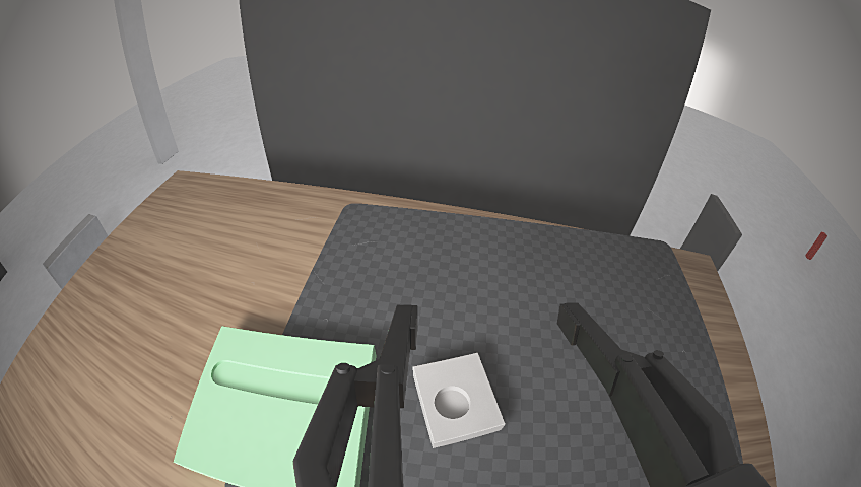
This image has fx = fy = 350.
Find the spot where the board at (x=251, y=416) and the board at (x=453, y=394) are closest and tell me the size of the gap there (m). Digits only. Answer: 0.031
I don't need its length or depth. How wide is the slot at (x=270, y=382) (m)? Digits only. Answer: 0.023
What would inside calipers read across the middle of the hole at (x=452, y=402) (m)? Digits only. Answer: 0.026
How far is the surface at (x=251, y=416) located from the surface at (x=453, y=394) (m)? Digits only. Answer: 0.150
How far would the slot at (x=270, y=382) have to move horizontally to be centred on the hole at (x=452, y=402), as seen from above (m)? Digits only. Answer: 0.136
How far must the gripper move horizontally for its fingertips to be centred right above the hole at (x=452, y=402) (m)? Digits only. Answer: 0.011
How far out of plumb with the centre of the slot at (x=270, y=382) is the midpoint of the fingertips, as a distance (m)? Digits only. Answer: 0.145
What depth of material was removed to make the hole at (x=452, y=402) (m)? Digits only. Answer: 0.008
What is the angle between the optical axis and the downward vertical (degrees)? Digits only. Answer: 47
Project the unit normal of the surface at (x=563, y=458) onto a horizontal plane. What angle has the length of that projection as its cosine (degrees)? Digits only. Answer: 90
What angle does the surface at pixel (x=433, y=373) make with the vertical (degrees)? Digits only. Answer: 90
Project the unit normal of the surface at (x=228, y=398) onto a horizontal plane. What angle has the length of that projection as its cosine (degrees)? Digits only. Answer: 90
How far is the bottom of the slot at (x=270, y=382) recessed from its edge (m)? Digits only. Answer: 0.004
